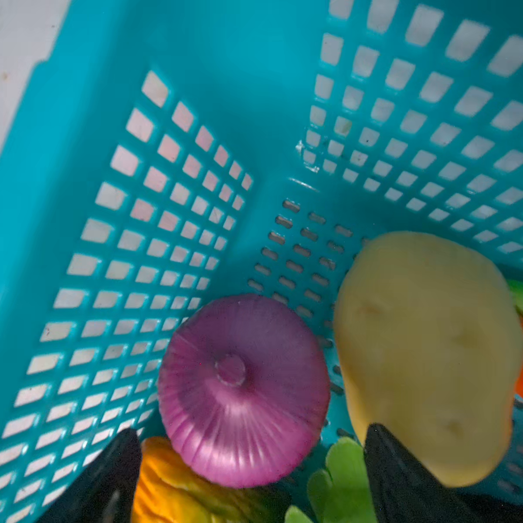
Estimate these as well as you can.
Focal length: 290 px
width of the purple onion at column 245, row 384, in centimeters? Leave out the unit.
6.9

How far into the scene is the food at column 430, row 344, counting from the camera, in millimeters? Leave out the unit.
98

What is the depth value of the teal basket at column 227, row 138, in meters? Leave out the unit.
0.120

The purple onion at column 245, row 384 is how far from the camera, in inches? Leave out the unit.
4.3

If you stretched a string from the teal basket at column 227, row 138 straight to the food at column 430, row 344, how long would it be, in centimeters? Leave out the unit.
10.3

